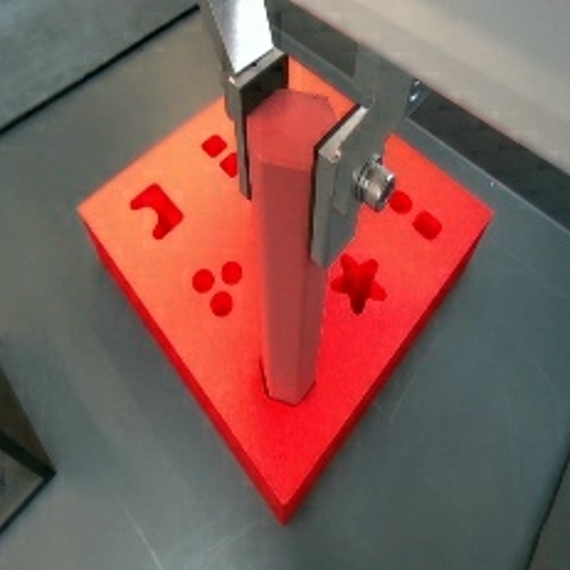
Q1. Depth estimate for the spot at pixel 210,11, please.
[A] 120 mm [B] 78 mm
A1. [A]

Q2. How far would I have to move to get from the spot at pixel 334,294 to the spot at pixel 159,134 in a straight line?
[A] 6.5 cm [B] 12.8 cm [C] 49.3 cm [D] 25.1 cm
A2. [D]

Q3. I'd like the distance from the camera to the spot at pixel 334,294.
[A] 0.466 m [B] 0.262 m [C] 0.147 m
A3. [B]

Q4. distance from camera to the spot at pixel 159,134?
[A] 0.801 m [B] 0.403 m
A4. [B]

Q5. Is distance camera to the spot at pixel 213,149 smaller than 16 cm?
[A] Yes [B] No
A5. [B]

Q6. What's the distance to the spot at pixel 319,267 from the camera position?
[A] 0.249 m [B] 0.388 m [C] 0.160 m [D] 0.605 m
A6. [C]

